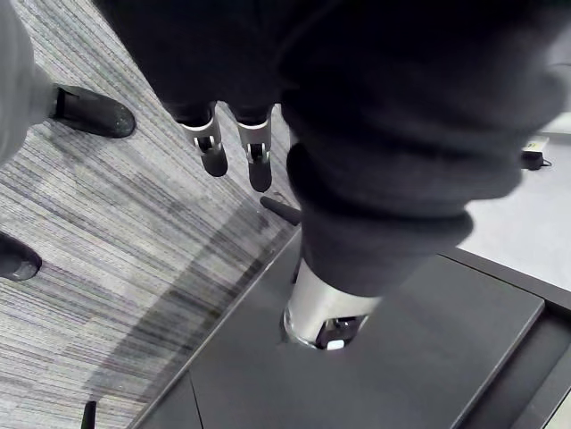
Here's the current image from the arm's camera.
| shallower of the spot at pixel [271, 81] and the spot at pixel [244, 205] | spot at pixel [271, 81] |
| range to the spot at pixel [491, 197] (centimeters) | 6.6 |
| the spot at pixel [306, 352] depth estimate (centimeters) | 32.6 |
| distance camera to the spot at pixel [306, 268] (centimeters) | 9.5 |
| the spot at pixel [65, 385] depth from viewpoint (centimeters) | 59.2 |
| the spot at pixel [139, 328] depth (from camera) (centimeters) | 63.6 |
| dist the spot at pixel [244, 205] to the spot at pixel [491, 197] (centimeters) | 62.2 |
